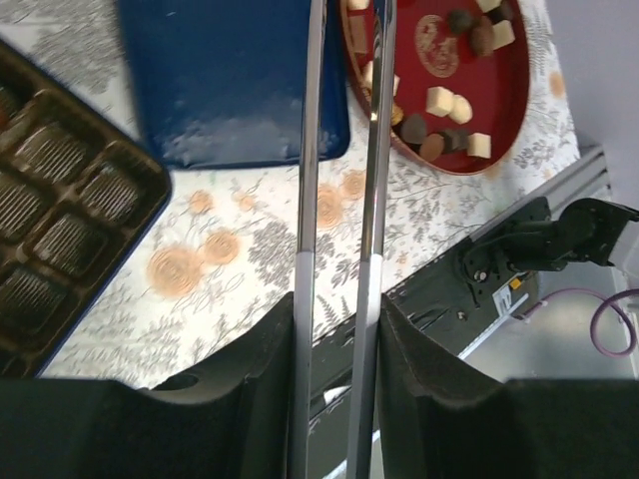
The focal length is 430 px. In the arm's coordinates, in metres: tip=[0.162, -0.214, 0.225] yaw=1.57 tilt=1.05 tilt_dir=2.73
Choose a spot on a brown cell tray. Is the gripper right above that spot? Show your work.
Brown cell tray: pixel (43, 200)
Spot straight below the gripper: (175, 279)
Gap right in the picture ~ -0.086 m
Gap up in the picture ~ 0.052 m
Picture right, in the arm's axes = (cos(yaw), sin(yaw)) = (cos(1.57), sin(1.57)) = (0.001, 1.000)
Picture up, in the arm's axes = (-sin(yaw), cos(yaw)) = (-1.000, 0.001)
Move = gap right * picture right + gap up * picture up = -0.086 * (0.001, 1.000) + 0.052 * (-1.000, 0.001) = (-0.052, -0.086) m
Goal = tip + move = (0.162, -0.214) + (-0.052, -0.086) = (0.110, -0.300) m
Distance to move = sqrt((-0.052)**2 + (-0.086)**2) = 0.100 m
Lined up (within 0.02 m)? 0.100 >= 0.02, so no
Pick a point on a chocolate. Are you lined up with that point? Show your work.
Chocolate: pixel (430, 150)
Spot straight below the gripper: (175, 279)
Gap right in the picture ~ 0.253 m
Gap up in the picture ~ 0.134 m
Picture right, in the arm's axes = (cos(yaw), sin(yaw)) = (cos(1.57), sin(1.57)) = (0.001, 1.000)
Picture up, in the arm's axes = (-sin(yaw), cos(yaw)) = (-1.000, 0.001)
Move = gap right * picture right + gap up * picture up = 0.253 * (0.001, 1.000) + 0.134 * (-1.000, 0.001) = (-0.134, 0.253) m
Goal = tip + move = (0.162, -0.214) + (-0.134, 0.253) = (0.028, 0.039) m
Distance to move = sqrt((-0.134)**2 + 0.253**2) = 0.286 m
Lined up (within 0.02 m)? 0.286 >= 0.02, so no
